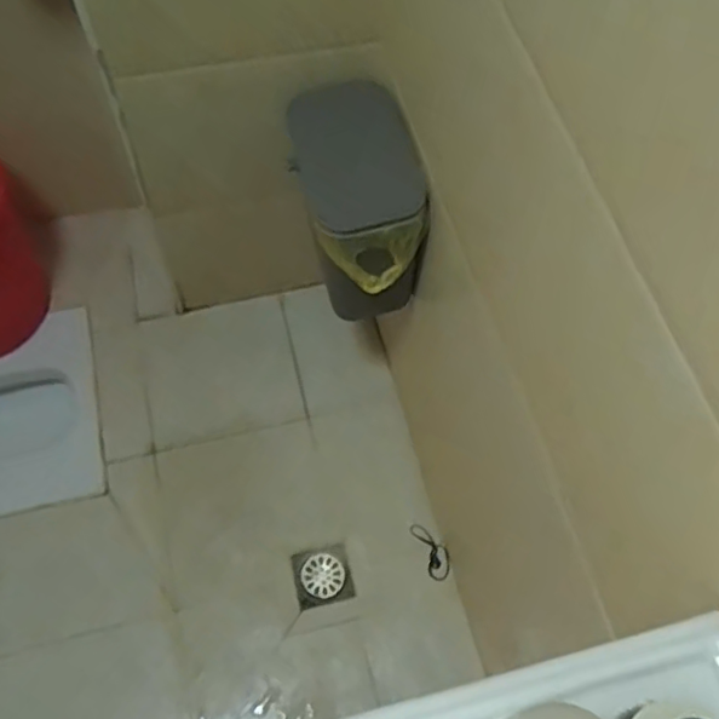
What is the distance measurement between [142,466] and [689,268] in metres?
1.181

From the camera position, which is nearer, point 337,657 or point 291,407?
point 337,657

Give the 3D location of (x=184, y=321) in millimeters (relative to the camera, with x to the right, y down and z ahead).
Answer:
(-370, -81, 1545)

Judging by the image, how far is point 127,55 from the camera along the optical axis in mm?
1006

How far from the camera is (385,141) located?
1.025m

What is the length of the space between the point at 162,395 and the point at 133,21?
0.736 metres

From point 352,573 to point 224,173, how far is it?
0.737 metres

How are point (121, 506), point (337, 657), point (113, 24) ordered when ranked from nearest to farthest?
point (113, 24), point (337, 657), point (121, 506)

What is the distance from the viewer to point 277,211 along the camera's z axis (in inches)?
51.65

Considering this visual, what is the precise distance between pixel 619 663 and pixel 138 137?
3.133ft

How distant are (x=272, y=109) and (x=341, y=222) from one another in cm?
25.6

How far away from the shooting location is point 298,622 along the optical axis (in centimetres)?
128.0

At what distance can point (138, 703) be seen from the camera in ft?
3.971

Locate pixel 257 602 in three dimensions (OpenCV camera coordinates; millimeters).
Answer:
(-182, 431, 1298)

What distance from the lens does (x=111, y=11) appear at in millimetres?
948

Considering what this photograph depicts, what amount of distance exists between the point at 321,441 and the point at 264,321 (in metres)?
0.282

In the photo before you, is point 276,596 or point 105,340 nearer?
point 276,596

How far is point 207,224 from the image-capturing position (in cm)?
134.0

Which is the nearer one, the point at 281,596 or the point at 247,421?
the point at 281,596

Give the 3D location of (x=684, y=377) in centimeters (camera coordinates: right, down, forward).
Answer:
(22.5, 1.2, 50.6)

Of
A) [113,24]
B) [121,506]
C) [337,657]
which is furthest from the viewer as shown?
[121,506]

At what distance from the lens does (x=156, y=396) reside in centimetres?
149.0

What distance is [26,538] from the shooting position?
138.5 cm
